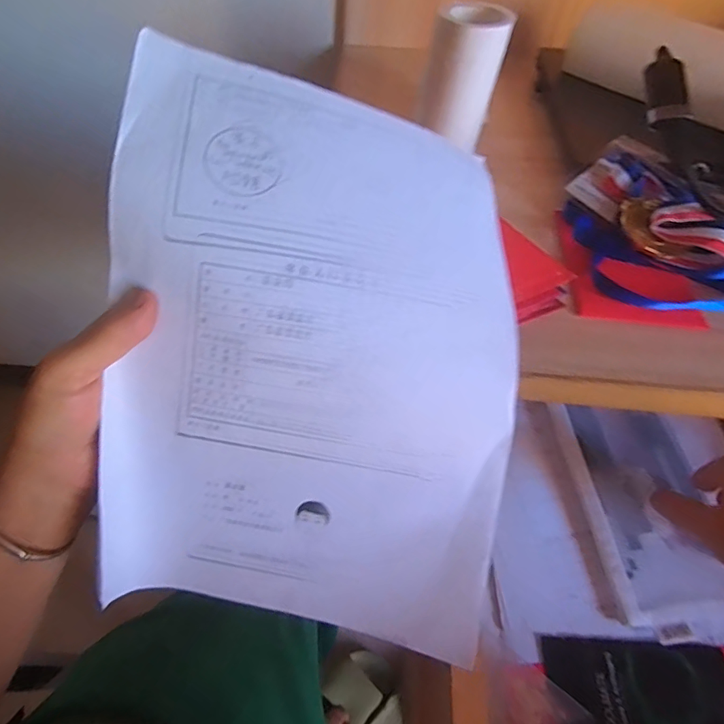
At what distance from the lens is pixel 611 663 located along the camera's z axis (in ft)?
1.126

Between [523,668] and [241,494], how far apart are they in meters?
0.241

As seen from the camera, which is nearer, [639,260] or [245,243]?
[245,243]

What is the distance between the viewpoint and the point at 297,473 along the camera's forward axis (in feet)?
0.816

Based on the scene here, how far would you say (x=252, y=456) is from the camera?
0.247 m

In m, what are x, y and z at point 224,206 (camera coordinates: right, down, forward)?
(-0.069, -0.077, 0.231)

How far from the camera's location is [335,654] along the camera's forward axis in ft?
2.866

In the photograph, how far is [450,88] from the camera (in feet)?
1.261

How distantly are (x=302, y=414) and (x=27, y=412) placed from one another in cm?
13.1

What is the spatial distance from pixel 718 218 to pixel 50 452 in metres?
0.439

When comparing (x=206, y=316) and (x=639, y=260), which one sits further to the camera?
(x=639, y=260)

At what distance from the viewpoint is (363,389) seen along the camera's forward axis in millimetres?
242

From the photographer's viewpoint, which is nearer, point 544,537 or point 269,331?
point 269,331

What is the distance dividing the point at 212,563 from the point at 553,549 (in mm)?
269

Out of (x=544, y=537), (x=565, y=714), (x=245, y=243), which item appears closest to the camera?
(x=245, y=243)

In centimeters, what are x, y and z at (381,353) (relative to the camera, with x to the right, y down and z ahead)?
(0.8, -0.4, 24.0)

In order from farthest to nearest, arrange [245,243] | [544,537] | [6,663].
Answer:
[544,537] > [6,663] > [245,243]

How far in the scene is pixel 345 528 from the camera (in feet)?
0.832

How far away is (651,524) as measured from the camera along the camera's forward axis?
0.397m

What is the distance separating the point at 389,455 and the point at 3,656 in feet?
0.835

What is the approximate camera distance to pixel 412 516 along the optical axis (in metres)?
0.250

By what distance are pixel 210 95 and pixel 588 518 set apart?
1.307 ft

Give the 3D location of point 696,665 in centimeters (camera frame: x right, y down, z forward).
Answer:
(22.8, 21.0, 34.8)
